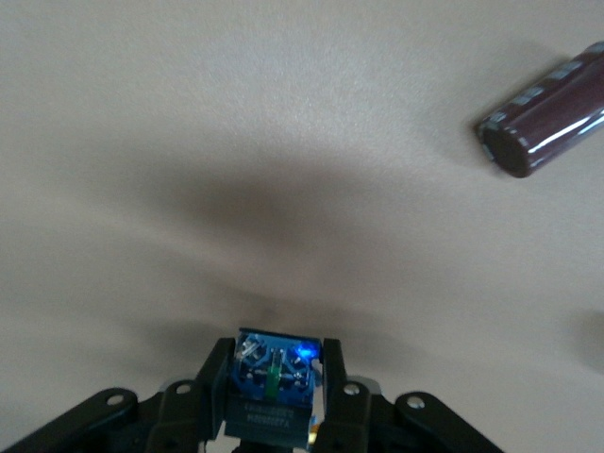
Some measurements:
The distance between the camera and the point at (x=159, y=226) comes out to 17.0 cm.
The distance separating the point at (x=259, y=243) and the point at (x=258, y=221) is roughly 1.1 cm.
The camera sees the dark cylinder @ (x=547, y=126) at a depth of 13.6 cm.
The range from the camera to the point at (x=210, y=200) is 16.8 cm.
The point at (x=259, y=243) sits 17.2 cm from the camera.
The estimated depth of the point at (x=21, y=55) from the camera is 15.3 cm.
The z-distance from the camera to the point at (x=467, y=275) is 17.7 cm.
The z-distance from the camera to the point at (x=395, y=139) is 16.2 cm.
